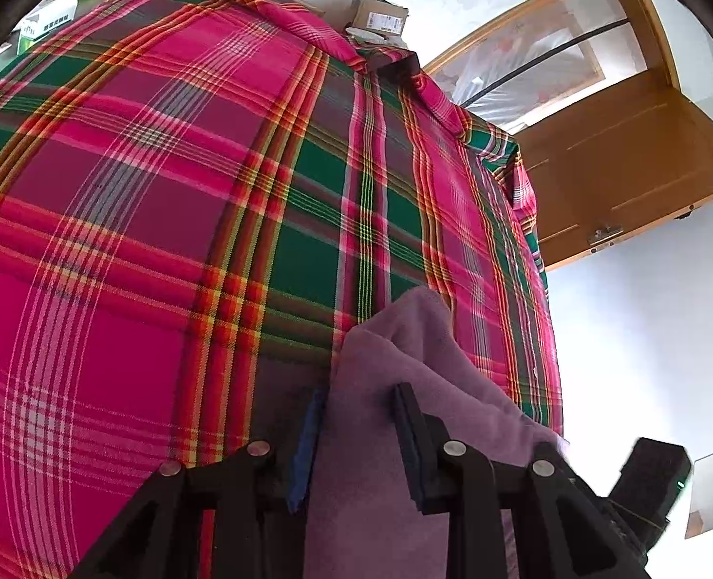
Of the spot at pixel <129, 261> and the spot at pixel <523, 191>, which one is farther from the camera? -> The spot at pixel <523, 191>
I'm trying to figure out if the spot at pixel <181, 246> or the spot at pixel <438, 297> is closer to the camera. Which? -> The spot at pixel <181, 246>
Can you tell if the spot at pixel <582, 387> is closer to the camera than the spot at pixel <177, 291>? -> No
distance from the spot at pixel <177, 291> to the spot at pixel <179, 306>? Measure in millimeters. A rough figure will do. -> 6mm
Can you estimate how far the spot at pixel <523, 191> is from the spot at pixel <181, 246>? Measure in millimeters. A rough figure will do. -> 562mm
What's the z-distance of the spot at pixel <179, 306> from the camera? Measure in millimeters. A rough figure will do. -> 102mm
